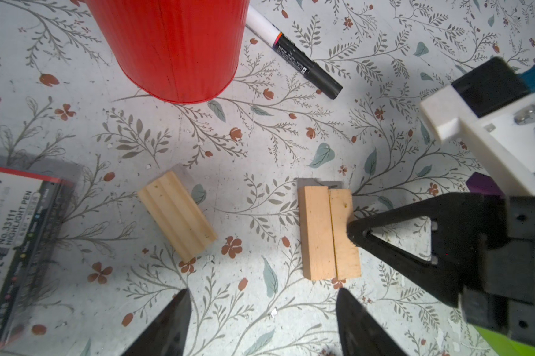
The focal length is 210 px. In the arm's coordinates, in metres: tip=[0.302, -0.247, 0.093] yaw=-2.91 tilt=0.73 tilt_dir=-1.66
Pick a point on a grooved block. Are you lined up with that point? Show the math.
Grooved block: pixel (347, 257)
Going straight down, the gripper lands at: (234, 272)
Offset right in the image ~ 0.098 m
Offset up in the image ~ 0.009 m
Image right, in the arm's axes = (cos(yaw), sin(yaw)) = (cos(-2.91), sin(-2.91)) = (-0.973, -0.230)
Image up, in the arm's axes = (-sin(yaw), cos(yaw)) = (0.230, -0.973)
Move = offset right * image right + offset up * image up = 0.098 * (-0.973, -0.230) + 0.009 * (0.230, -0.973) = (-0.093, -0.031) m
New position = tip + move = (0.302, -0.247) + (-0.093, -0.031) = (0.209, -0.278) m
Length of the move = sqrt((-0.093)**2 + (-0.031)**2) = 0.098 m
Lined up (within 0.02 m)? 0.098 >= 0.02, so no
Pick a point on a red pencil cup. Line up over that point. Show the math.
Red pencil cup: pixel (174, 41)
Going straight down, the gripper lands at: (234, 272)
Offset right in the image ~ -0.049 m
Offset up in the image ~ 0.131 m
Image right, in the arm's axes = (cos(yaw), sin(yaw)) = (cos(-2.91), sin(-2.91)) = (-0.973, -0.230)
Image up, in the arm's axes = (-sin(yaw), cos(yaw)) = (0.230, -0.973)
Move = offset right * image right + offset up * image up = -0.049 * (-0.973, -0.230) + 0.131 * (0.230, -0.973) = (0.078, -0.116) m
New position = tip + move = (0.302, -0.247) + (0.078, -0.116) = (0.380, -0.363) m
Length of the move = sqrt(0.078**2 + (-0.116)**2) = 0.140 m
Already lined up (within 0.02 m)? 0.140 >= 0.02, so no
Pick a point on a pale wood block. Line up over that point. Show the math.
Pale wood block: pixel (314, 219)
Going straight down, the gripper lands at: (234, 272)
Offset right in the image ~ 0.067 m
Offset up in the image ~ 0.040 m
Image right, in the arm's axes = (cos(yaw), sin(yaw)) = (cos(-2.91), sin(-2.91)) = (-0.973, -0.230)
Image up, in the arm's axes = (-sin(yaw), cos(yaw)) = (0.230, -0.973)
Move = offset right * image right + offset up * image up = 0.067 * (-0.973, -0.230) + 0.040 * (0.230, -0.973) = (-0.056, -0.054) m
New position = tip + move = (0.302, -0.247) + (-0.056, -0.054) = (0.246, -0.301) m
Length of the move = sqrt((-0.056)**2 + (-0.054)**2) = 0.078 m
Already lined up (within 0.02 m)? 0.078 >= 0.02, so no
